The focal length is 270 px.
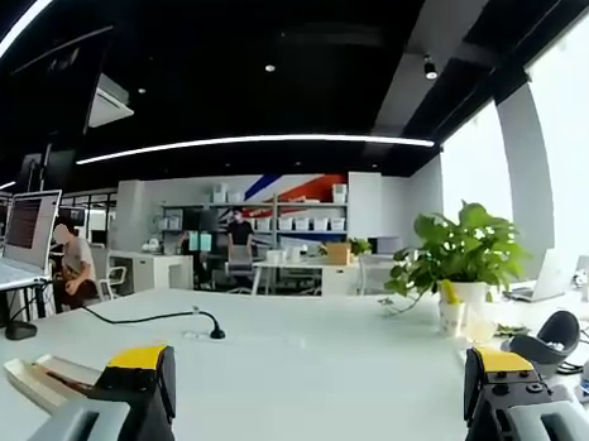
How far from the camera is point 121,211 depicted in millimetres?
4605

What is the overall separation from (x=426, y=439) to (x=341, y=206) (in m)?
4.768

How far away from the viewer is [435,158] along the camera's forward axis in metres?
3.735

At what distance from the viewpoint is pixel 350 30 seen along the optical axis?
6.446ft

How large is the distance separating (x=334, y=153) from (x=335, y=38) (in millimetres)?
2890

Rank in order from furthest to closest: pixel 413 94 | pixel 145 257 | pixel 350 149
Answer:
1. pixel 350 149
2. pixel 145 257
3. pixel 413 94

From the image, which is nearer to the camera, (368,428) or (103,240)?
(368,428)

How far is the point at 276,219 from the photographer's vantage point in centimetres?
486.3

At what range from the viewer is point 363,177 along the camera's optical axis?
4967 millimetres

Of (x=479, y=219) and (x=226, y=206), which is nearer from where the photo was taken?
(x=479, y=219)

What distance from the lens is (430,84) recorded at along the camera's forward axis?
236.9cm

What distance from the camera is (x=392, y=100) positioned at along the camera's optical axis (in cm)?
278.6

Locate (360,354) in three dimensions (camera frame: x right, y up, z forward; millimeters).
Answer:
(133, -277, 490)

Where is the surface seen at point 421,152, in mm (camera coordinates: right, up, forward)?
(2203, 1228, 4206)

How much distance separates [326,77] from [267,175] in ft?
8.909

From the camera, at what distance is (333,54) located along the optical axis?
2.336 m

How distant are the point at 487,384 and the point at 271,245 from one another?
472.5 cm

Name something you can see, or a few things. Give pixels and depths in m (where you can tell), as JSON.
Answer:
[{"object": "potted plant", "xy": [461, 263], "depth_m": 0.588}, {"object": "cutlery case", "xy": [53, 379]}, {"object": "black bowl", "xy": [549, 335]}]
